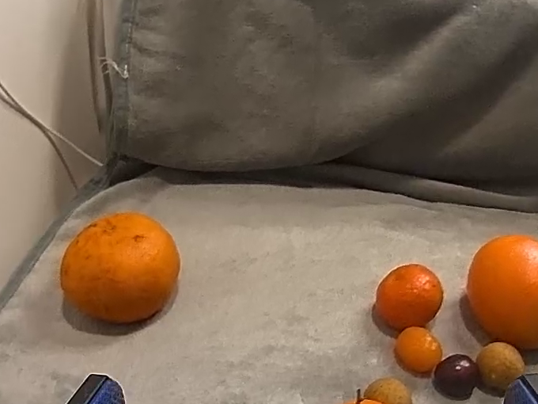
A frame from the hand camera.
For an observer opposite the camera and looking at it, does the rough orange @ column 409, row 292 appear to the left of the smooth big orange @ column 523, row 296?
no
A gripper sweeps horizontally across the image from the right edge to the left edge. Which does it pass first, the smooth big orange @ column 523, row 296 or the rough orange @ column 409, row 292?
the smooth big orange
